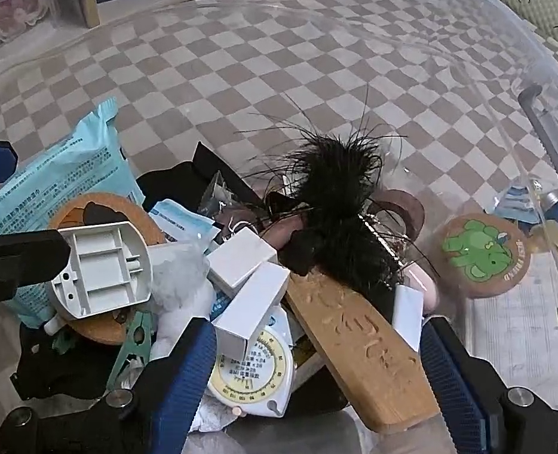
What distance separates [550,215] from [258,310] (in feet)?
1.038

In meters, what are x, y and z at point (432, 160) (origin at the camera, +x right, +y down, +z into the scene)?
(0.170, -0.075, 0.382)

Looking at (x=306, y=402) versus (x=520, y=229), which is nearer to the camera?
(x=306, y=402)

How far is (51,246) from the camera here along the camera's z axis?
102mm

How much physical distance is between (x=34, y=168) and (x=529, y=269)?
385 mm

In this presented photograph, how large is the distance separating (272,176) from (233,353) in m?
0.196

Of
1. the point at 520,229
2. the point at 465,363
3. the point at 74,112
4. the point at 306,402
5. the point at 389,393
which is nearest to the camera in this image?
the point at 465,363

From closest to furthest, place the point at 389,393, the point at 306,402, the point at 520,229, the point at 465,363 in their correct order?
1. the point at 465,363
2. the point at 389,393
3. the point at 306,402
4. the point at 520,229

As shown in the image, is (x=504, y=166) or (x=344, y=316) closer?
(x=344, y=316)

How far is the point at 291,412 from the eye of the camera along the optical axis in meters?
0.226

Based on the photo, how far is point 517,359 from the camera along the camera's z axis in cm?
22.6

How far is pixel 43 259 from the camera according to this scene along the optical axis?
3.99 inches

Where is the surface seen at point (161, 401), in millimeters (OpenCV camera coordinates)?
(-29, 40, 77)

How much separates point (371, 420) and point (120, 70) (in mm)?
463

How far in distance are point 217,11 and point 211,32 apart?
68 millimetres

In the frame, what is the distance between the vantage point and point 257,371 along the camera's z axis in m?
0.185

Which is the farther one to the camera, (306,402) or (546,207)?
(546,207)

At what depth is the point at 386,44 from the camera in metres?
0.500

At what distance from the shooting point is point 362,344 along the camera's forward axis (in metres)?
0.176

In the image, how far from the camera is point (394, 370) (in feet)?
0.515

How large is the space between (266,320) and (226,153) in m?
0.211

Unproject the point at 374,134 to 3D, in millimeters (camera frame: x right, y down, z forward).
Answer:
(106, -104, 397)

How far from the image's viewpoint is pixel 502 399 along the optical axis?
2.60 inches
